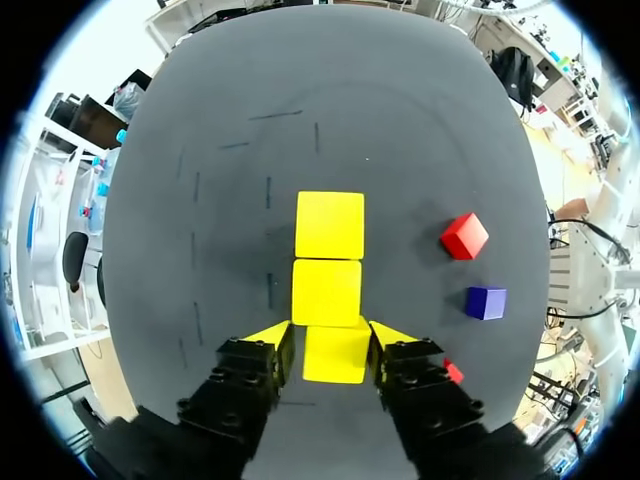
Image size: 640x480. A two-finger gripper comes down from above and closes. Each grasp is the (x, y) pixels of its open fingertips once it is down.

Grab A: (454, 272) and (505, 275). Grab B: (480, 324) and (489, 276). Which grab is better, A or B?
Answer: B

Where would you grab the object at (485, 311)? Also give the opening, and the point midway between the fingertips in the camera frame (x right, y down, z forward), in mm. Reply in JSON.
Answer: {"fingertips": [[483, 277], [483, 321]], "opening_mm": 48, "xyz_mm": [159, 58, 169]}

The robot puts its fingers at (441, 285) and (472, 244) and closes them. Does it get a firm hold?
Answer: No

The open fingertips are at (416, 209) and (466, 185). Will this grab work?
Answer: No

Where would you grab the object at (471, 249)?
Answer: [[456, 273], [461, 205]]

